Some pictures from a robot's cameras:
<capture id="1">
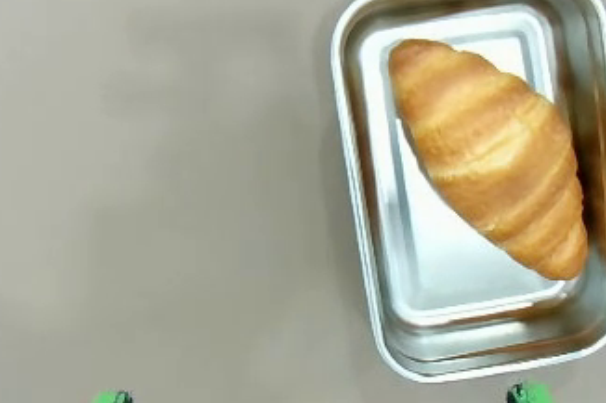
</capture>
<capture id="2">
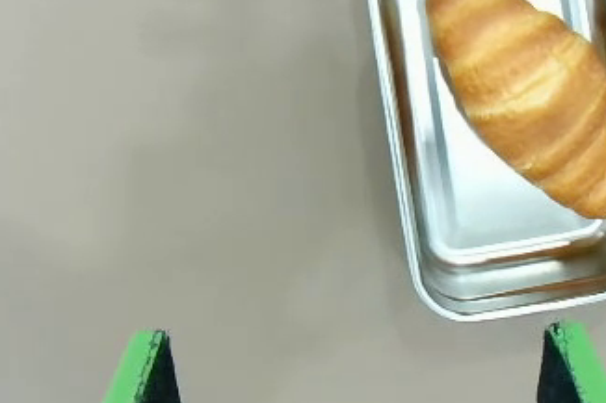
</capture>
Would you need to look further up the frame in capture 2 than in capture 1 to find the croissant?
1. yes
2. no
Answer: 1
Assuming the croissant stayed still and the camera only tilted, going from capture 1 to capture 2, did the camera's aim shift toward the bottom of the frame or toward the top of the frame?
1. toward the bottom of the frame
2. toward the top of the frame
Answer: 1
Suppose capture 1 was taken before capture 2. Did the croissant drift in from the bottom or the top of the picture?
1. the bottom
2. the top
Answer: 1
